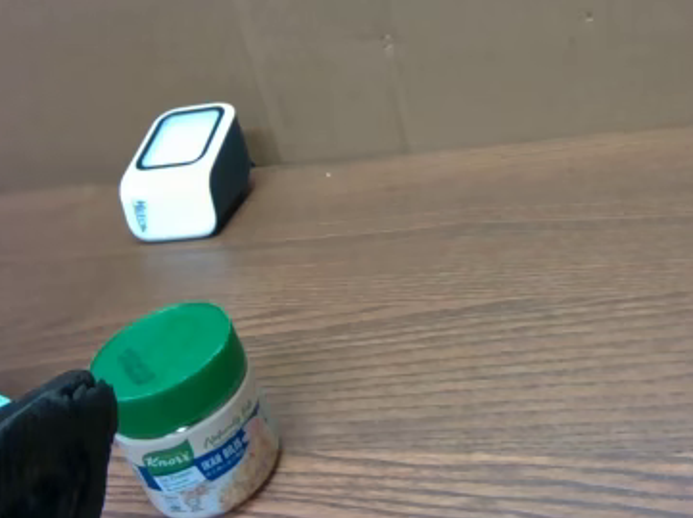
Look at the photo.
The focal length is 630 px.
1. If the green lid near (x=173, y=363) were knocked straight sideways toward the farther of the photo's left and right edges, which edge would it head for, right or left?
1: left
2: right
2: right
2. If pixel rows were numbered from the bottom of the photo upward, which of the green lid near (x=173, y=363) or the jar near (x=198, y=446) would sit on a higher-numbered row?
1: the jar
2: the green lid
2: the green lid
3. If a horizontal line sweeps down the photo from its top edge, which would it touch first, the jar near (x=198, y=446) or the green lid near (x=173, y=363)?
1: the green lid
2: the jar
1: the green lid
